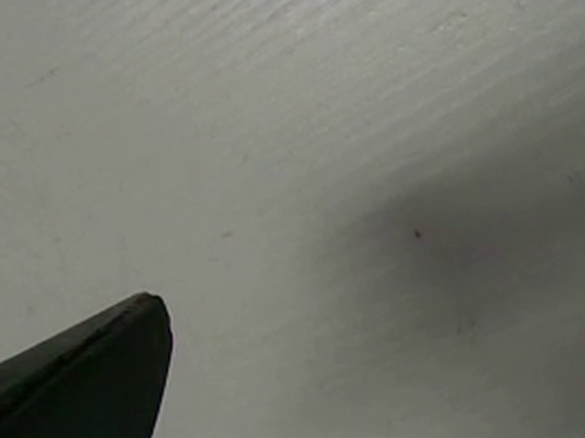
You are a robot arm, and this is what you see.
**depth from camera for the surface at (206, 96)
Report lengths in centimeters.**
About 21.5 cm from the camera.

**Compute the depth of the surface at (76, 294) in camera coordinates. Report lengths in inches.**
Roughly 9.7 in.

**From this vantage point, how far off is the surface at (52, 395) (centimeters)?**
Around 10.9 cm.

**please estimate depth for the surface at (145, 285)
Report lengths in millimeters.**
The depth is 239 mm.

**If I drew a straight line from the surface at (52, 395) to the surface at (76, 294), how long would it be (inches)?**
Approximately 5.6 in.

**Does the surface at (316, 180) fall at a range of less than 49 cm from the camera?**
Yes

